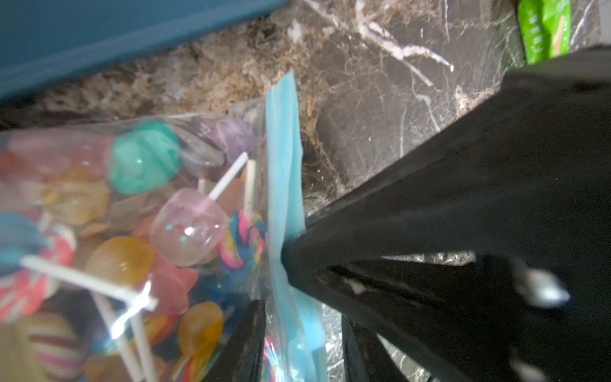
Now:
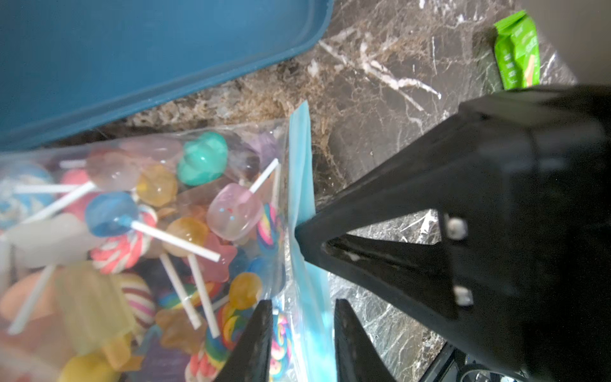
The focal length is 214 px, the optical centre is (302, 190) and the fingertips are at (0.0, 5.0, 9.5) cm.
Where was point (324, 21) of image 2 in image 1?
out of view
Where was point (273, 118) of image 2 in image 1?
[243, 97]
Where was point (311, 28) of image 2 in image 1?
out of view
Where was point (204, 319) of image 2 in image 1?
[142, 371]
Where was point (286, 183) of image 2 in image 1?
[264, 180]
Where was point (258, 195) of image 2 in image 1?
[221, 203]
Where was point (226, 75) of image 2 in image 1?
[167, 35]
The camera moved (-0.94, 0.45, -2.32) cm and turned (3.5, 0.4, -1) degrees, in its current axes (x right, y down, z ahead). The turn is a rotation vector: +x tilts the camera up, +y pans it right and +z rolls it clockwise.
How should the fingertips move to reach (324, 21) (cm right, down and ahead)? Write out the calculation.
Match in image 1: out of view, so can't triangulate
Estimated depth ≈ 11.2 cm
Right of the camera ≈ 1.2 cm
Down from the camera ≈ -8.3 cm
Offset = (right, down, depth) − fingertips = (1.2, -8.3, 11.2) − (0.0, 5.0, 9.5) = (1.2, -13.3, 1.7) cm
Would the fingertips close on that exact spot? no
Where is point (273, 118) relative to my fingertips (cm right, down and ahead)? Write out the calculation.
Match in image 1: (243, 97)
Lens distortion: small
Corrected for the turn = (243, 97) rotated by (-3.5, -0.4, 1) degrees = (244, 111)
Disparity in x = 244 − 273 = -29 px
Pixels from centre = 244 − 302 = -58 px
Depth = (focal length × move right − pixels from centre × move ahead) / disparity = (214 × (-0.94) − (-58) × (-2.32)) / (-29) = (-201.16 − 134.56) / (-29) = -335.72 / (-29) = 11.6 cm
Right of the camera ≈ -1.6 cm
Down from the camera ≈ -3.7 cm
Offset = (right, down, depth) − fingertips = (-1.6, -3.7, 11.6) − (0.0, 5.0, 9.5) = (-1.6, -8.7, 2.1) cm
Would the fingertips close on that exact spot? no
